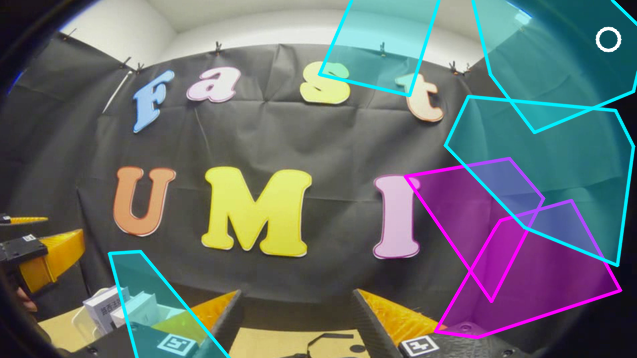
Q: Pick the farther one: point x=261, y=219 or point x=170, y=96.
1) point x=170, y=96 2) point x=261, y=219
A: 1
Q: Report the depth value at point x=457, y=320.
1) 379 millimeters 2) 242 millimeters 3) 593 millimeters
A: 3
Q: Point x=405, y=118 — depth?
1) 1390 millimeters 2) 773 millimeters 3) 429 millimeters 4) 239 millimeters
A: 2
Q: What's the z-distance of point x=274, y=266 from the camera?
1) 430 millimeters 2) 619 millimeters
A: 2
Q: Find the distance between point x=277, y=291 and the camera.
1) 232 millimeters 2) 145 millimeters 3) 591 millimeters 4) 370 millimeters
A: 3
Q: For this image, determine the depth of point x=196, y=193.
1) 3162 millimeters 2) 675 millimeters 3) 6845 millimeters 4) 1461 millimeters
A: 2
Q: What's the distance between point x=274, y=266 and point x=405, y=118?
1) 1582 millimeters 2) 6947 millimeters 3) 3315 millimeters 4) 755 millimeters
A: 4
